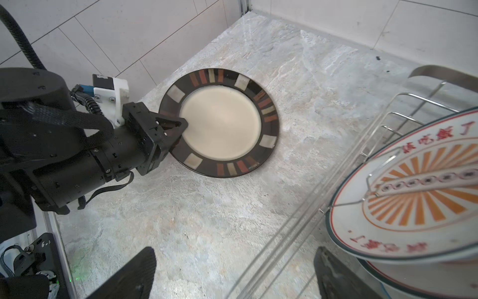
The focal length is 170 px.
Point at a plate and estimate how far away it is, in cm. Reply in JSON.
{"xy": [228, 157], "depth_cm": 30.4}
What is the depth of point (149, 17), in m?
0.42
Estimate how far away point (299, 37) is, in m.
0.43
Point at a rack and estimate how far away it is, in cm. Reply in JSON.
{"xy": [279, 272], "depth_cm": 23.6}
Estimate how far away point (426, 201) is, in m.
0.15
